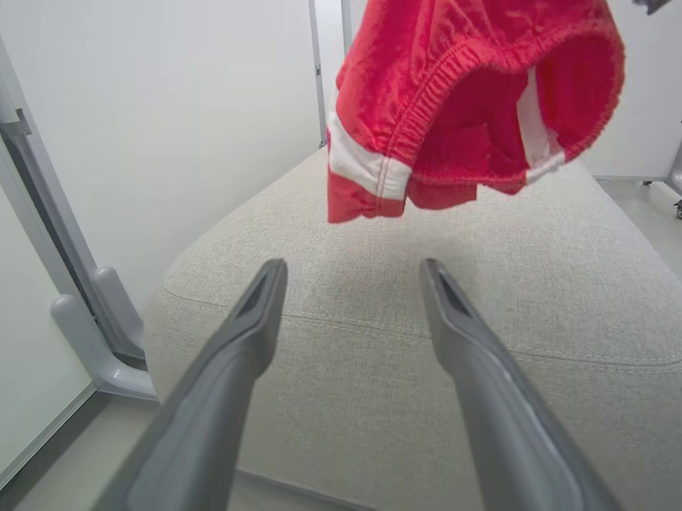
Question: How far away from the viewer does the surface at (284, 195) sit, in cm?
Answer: 48.3cm.

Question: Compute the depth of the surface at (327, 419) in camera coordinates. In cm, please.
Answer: 30.7cm.

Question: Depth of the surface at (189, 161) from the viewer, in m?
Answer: 0.761m.

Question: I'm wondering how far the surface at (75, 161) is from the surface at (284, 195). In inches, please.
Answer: 13.3in.

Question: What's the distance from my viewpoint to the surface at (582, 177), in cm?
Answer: 47.5cm.

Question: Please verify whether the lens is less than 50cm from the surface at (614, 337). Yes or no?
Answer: Yes.

